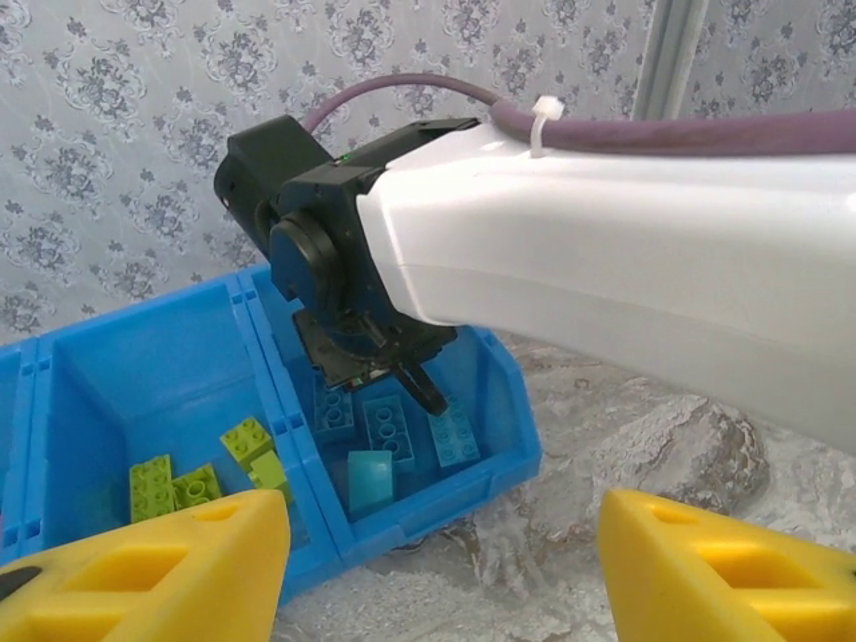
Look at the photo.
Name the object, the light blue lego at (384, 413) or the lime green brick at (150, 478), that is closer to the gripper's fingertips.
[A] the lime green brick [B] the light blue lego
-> [B] the light blue lego
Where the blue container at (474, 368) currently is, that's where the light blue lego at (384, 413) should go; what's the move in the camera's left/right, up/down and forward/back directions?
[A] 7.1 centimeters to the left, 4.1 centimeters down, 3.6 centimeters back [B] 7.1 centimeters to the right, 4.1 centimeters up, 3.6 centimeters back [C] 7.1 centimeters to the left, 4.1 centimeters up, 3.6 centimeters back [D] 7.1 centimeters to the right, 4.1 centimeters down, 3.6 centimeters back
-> [B] 7.1 centimeters to the right, 4.1 centimeters up, 3.6 centimeters back
